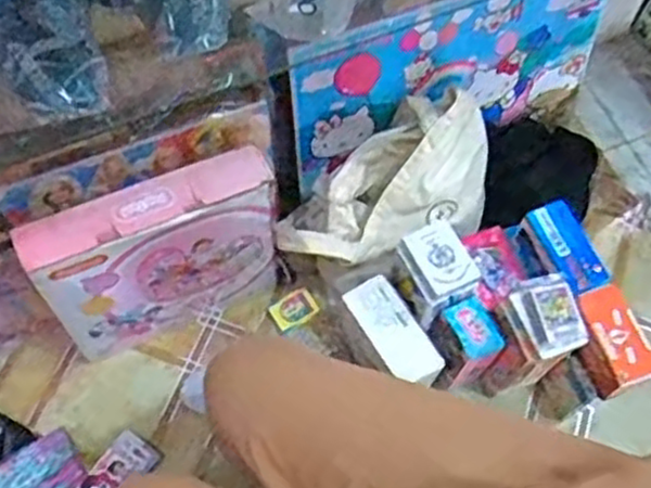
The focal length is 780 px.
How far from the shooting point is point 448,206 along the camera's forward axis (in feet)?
3.401

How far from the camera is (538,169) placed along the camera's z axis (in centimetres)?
116.2

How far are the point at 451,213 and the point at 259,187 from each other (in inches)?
10.98

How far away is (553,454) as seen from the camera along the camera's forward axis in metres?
0.520

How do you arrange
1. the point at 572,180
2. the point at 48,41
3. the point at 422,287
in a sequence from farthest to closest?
1. the point at 572,180
2. the point at 422,287
3. the point at 48,41

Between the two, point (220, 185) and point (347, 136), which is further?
point (347, 136)

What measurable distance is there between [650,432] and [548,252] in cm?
33.7

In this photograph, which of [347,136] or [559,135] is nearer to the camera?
[347,136]

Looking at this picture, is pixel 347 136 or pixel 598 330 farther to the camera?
pixel 347 136

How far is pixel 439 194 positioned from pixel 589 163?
350 millimetres

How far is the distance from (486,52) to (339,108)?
225mm

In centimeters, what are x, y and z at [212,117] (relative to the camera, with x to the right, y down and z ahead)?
(-13.1, -14.6, 90.5)

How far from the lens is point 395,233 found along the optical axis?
3.399 ft

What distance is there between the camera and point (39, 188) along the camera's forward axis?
87.1cm

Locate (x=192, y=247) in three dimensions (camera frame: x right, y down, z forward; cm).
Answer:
(-16.0, 0.4, 94.4)

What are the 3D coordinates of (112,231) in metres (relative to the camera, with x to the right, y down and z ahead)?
(-0.233, -0.014, 0.856)

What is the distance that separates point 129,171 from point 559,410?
660 millimetres

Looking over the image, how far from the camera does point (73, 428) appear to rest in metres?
1.085

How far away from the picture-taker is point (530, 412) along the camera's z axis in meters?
1.091

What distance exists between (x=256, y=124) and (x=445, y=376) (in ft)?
1.389

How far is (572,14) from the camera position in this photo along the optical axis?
107.4 cm

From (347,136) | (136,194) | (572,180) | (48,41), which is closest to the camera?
(48,41)

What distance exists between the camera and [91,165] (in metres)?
0.870
